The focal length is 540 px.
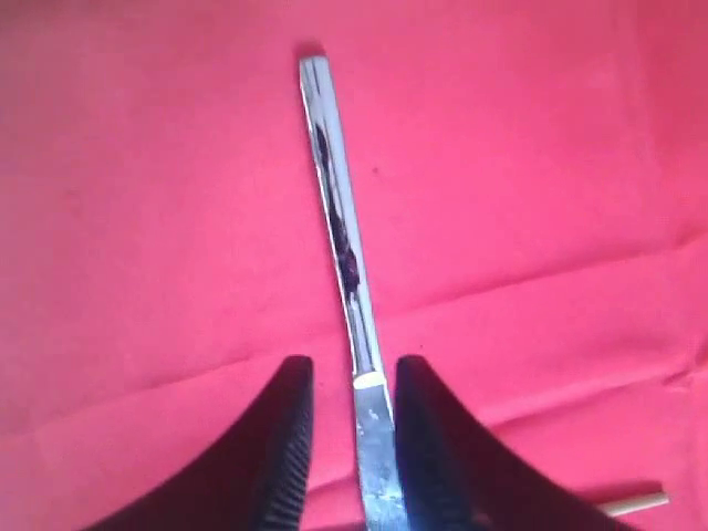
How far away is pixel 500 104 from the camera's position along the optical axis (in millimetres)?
183

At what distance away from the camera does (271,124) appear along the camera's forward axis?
173 mm

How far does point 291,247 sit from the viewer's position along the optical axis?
18.1 cm

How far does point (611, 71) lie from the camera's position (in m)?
0.19

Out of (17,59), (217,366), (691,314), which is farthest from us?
(691,314)

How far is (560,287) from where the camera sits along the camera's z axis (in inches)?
7.79

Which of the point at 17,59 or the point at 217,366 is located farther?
the point at 217,366

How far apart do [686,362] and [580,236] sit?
0.228 feet

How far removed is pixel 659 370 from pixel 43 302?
0.720 feet

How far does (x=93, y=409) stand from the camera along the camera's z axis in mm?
181

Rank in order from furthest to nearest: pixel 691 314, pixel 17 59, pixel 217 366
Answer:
pixel 691 314 > pixel 217 366 > pixel 17 59

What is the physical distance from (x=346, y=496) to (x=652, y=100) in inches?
7.00

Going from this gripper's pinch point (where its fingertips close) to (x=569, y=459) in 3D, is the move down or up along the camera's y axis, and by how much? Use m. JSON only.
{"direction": "down", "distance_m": 0.050}

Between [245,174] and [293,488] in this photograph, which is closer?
[293,488]

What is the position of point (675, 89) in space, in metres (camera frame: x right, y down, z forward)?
(0.112, -0.053, 0.190)

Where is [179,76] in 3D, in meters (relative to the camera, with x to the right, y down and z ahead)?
(-0.052, -0.051, 0.166)

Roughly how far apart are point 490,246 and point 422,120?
5.0 cm

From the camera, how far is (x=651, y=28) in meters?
0.19

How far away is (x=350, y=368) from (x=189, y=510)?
0.427ft

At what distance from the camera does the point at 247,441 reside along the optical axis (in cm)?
8.1

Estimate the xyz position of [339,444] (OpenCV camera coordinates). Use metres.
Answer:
(-0.005, 0.072, 0.197)

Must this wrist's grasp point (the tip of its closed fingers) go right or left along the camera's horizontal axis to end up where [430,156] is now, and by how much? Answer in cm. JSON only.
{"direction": "right", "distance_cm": 2.5}

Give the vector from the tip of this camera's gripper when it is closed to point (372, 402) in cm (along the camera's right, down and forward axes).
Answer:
(0.6, 2.3, 7.5)

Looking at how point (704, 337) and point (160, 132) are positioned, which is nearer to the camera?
point (160, 132)

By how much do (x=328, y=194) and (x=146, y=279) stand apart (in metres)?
0.06

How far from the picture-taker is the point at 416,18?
17.4cm

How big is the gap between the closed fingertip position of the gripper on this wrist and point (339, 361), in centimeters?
7.2
